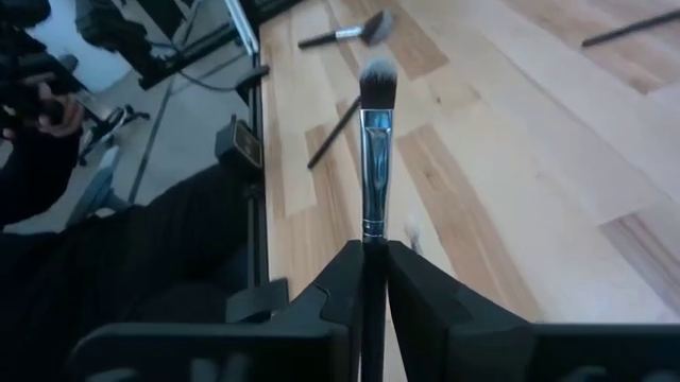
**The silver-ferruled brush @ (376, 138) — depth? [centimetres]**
Looks like 9.5 centimetres.

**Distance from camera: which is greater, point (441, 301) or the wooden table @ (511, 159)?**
the wooden table @ (511, 159)

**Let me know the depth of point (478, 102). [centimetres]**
It's about 31.7 centimetres away.

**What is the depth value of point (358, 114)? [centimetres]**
38.0 centimetres from the camera.

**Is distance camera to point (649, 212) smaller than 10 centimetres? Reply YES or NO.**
NO

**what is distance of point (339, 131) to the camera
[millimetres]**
Around 375 millimetres.

